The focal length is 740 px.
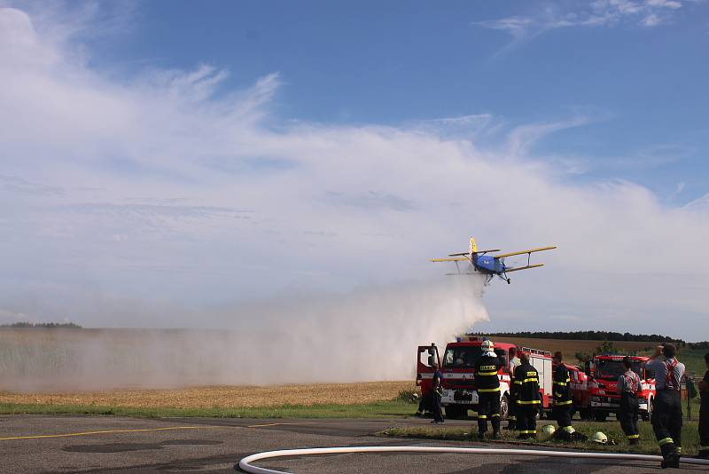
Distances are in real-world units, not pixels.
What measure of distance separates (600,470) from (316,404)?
2184 cm

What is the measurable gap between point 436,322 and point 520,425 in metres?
46.6

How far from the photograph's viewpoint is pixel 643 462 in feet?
40.4

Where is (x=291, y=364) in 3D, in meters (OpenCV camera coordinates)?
(-5.79, 11.61, 67.25)

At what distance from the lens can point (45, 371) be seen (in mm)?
59406

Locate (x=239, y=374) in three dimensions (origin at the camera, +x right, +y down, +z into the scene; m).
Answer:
(-10.31, 12.31, 66.19)

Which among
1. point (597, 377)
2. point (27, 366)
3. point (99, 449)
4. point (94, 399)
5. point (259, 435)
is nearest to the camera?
point (99, 449)

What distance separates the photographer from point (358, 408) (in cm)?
2894

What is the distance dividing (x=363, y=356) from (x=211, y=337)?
49.6 ft

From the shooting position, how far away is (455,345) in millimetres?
23109

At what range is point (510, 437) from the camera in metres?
15.4

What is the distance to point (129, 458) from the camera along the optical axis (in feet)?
36.5

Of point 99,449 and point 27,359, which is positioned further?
point 27,359

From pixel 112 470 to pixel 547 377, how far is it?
1891 centimetres

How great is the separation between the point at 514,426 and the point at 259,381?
149 feet

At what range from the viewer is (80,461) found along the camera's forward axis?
10789 mm

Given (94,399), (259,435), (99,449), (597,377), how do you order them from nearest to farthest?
(99,449)
(259,435)
(597,377)
(94,399)

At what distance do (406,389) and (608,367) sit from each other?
19.6 metres

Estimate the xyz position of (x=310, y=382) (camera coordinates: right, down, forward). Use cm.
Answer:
(-364, 1201, 6103)

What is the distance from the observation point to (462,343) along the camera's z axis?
23.1 m

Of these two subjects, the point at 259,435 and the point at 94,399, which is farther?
the point at 94,399

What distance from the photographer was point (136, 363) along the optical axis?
65.1 m

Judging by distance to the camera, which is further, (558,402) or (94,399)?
(94,399)
